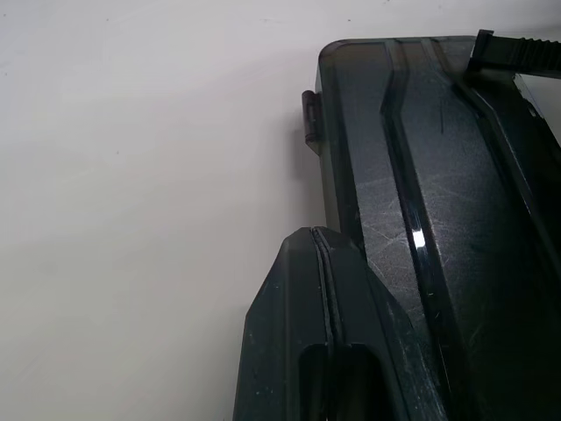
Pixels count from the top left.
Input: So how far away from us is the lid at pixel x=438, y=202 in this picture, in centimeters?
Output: 10.0 cm
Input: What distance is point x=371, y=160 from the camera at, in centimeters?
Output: 10.8 cm
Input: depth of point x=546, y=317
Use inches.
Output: 3.3 in
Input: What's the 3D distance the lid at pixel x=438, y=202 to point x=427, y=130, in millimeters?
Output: 29 mm
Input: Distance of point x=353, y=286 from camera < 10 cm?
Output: Yes
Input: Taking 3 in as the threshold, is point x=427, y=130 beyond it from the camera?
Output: Yes
